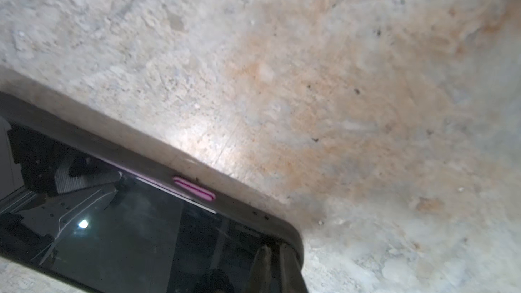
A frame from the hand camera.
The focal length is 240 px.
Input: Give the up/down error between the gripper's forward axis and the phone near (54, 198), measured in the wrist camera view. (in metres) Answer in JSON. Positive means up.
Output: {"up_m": 0.018}
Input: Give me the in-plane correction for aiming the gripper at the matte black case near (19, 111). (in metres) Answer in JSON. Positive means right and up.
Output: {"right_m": -0.094, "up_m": 0.051}
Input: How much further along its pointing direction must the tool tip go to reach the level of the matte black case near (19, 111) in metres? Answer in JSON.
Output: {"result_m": 0.023}
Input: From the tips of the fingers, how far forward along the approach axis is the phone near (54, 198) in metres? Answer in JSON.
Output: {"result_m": 0.015}
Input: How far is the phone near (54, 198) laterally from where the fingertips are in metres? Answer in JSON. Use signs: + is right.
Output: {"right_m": -0.087}
